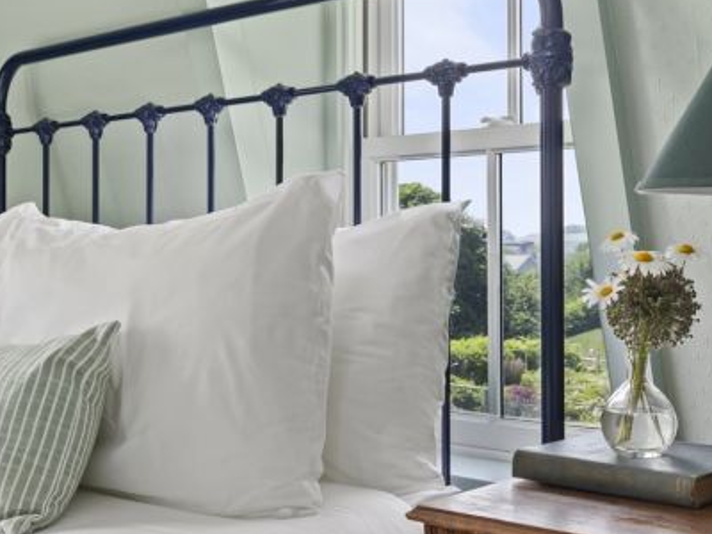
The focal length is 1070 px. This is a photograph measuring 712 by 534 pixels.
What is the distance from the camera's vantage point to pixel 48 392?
1.41 meters

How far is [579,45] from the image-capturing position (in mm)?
1709

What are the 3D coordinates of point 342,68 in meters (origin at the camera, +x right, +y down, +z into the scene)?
(-0.03, -0.44, 2.35)

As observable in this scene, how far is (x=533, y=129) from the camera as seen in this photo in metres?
2.05

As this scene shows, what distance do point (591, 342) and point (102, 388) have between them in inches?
37.8

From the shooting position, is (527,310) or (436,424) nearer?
(436,424)

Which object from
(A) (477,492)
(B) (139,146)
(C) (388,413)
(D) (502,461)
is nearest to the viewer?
(A) (477,492)

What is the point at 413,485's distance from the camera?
157 cm

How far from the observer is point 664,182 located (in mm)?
1133

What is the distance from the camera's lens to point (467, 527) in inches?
48.1

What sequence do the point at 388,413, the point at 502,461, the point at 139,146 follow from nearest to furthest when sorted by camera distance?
the point at 388,413 → the point at 502,461 → the point at 139,146

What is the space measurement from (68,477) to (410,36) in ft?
4.23

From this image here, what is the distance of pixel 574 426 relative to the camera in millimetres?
2018

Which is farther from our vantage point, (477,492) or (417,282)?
(417,282)

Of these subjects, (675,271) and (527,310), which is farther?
(527,310)

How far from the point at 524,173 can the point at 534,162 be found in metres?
0.03

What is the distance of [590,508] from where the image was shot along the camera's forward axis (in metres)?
1.23

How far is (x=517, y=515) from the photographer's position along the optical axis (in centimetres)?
120

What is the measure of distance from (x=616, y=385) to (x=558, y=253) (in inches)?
13.6

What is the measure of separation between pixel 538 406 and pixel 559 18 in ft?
2.63

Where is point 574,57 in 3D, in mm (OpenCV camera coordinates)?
(351, -337, 1712)

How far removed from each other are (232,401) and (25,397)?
0.27 m

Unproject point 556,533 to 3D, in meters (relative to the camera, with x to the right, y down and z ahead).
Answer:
(0.21, 0.28, 1.14)
